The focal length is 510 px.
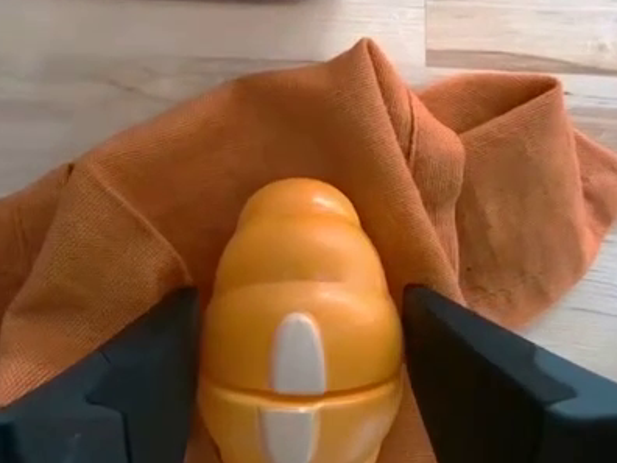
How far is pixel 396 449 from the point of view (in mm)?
120

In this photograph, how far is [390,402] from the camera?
0.10 metres

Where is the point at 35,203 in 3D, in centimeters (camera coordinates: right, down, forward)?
(-6.1, -0.6, 10.7)

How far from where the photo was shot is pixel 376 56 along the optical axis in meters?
0.12

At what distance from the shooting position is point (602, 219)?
0.469ft

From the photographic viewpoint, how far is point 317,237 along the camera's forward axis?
0.10m

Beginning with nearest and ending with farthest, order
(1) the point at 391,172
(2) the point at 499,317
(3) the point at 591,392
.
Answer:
1. (3) the point at 591,392
2. (1) the point at 391,172
3. (2) the point at 499,317

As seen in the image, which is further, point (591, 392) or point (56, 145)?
point (56, 145)

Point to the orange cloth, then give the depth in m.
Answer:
[63, 267], 0.101 m

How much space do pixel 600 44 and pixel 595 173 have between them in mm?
37

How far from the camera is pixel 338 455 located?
9.0 centimetres

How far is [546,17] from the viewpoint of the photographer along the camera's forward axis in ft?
0.47

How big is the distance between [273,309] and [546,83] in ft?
0.29

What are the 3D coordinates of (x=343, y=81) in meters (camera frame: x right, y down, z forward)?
(0.007, -0.033, 0.112)

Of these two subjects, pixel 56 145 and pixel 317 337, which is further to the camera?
pixel 56 145

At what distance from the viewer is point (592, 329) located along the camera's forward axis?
147mm

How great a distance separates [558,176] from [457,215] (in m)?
0.03

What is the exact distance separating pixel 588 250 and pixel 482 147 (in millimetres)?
42
